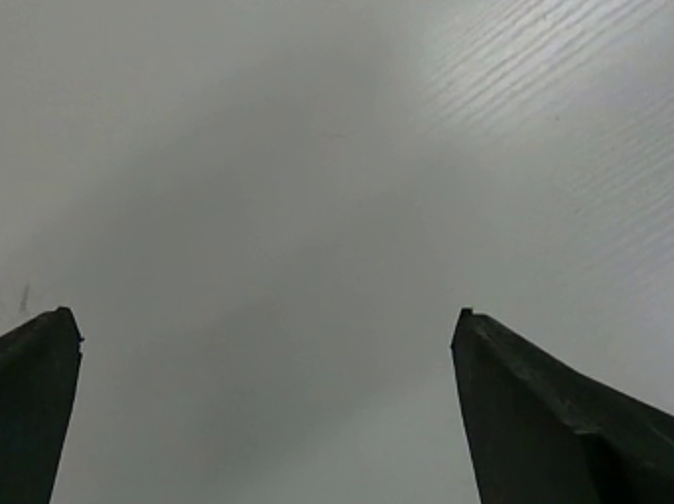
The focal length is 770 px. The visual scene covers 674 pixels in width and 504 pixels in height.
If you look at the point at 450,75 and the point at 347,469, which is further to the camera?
the point at 347,469

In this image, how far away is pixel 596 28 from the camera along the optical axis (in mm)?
293

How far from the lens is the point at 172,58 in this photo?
30.7 cm

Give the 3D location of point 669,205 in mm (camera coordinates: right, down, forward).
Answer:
(128, -18, 304)

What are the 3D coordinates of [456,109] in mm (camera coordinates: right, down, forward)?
(46, -56, 303)

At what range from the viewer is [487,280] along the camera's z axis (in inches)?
12.41

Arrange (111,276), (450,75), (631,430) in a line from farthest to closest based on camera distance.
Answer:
(111,276) > (450,75) > (631,430)

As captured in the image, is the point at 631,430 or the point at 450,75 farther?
the point at 450,75

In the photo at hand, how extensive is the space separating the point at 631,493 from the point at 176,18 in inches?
10.77

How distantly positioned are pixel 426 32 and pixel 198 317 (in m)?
0.150

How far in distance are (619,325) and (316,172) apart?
0.136 m

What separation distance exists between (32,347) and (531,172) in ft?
0.742

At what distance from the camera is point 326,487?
1.110 ft

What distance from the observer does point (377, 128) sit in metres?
0.307

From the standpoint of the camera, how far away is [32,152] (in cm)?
31.9

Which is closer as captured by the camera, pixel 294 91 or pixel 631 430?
pixel 631 430

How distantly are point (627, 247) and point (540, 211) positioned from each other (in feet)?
0.120

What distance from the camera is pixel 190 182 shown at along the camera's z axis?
1.038ft

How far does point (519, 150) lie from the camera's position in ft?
0.998

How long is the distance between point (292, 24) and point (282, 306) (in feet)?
0.376

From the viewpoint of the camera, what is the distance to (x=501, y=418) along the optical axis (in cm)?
11.7

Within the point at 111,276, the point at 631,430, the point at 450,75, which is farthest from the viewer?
the point at 111,276

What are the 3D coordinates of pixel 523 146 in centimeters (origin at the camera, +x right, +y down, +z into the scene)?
(7.2, -4.1, 30.4)
